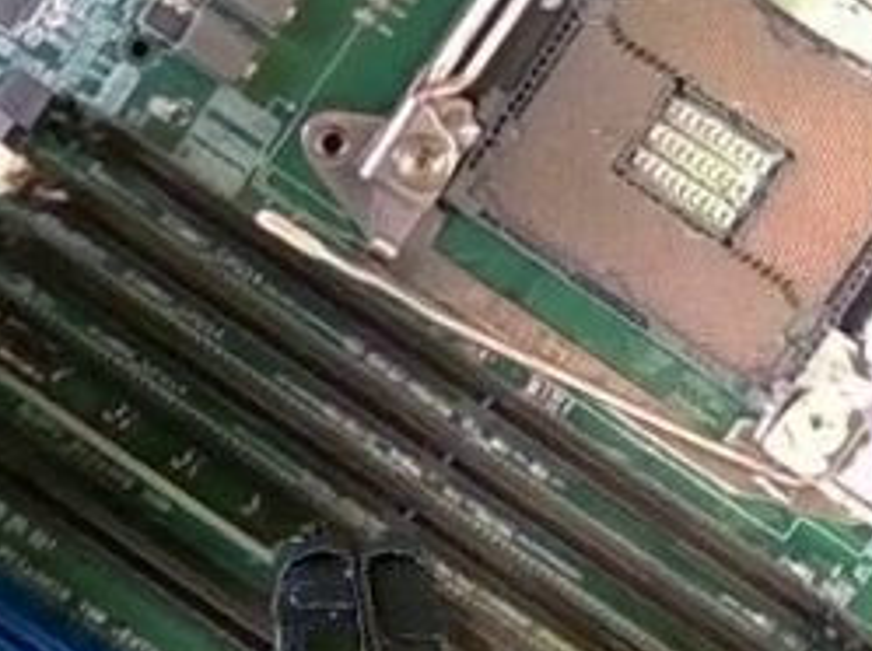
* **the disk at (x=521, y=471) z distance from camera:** disk not visible
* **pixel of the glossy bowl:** no glossy bowl visible
